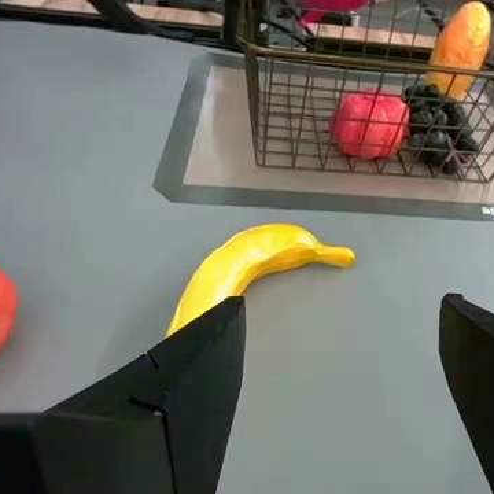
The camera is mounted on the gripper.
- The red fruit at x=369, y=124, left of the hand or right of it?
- Right.
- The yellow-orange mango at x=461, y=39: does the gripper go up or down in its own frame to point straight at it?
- Up.
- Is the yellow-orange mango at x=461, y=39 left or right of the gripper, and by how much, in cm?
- 14.6 centimeters right.
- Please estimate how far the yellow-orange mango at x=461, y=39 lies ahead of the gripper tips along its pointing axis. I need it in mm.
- ~410 millimeters.
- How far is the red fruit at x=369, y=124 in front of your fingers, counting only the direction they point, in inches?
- ~12.7 inches.
